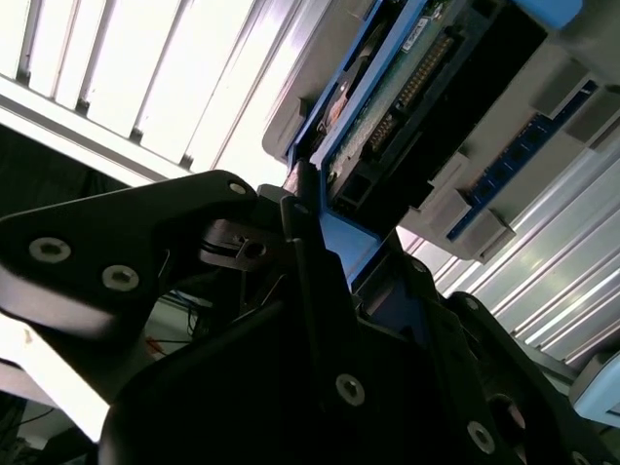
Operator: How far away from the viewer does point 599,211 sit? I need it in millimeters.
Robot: 316
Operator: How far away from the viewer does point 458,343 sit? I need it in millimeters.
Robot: 89
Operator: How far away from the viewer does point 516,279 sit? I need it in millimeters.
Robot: 354
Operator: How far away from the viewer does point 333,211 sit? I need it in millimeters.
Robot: 126
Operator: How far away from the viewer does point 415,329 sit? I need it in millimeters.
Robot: 96
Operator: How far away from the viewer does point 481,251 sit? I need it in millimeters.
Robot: 301
